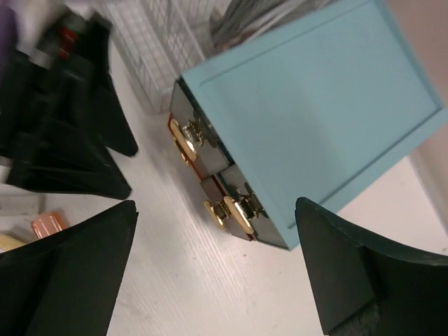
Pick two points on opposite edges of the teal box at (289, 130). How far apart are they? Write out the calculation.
Physical span ~ 26.3 cm
Endpoints: (200, 183), (414, 57)
Apparent span = sqrt((414 - 200)**2 + (183 - 57)**2) = 248 px
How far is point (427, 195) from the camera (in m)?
0.456
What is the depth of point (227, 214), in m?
0.305
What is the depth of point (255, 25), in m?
0.276
